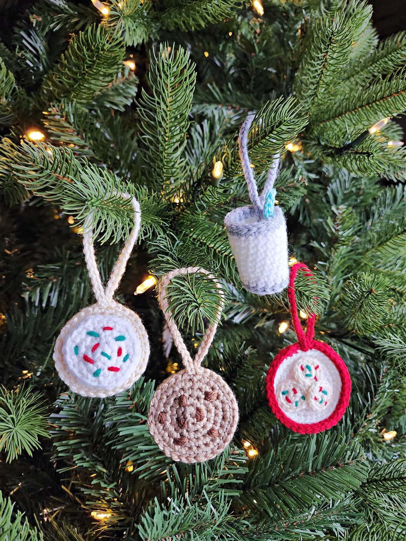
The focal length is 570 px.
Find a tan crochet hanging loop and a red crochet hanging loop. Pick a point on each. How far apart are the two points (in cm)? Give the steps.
Tan crochet hanging loop: at (173, 325), depth ≈ 39.7 cm
Red crochet hanging loop: at (294, 310), depth ≈ 42.8 cm
Offset across the image ≈ 8.9 cm
Depth offset = 42.8 - 39.7 = 3.1 cm
Total distance = √(offset across the image² + depth offset²) = √(8.9² + 3.1²) = 9.4 cm
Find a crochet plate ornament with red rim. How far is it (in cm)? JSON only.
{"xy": [307, 376], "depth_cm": 44.0}
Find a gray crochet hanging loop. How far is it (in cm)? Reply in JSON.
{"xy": [248, 171], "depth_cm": 36.3}
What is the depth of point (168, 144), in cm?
39.9
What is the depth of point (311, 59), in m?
0.434
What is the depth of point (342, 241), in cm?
51.1
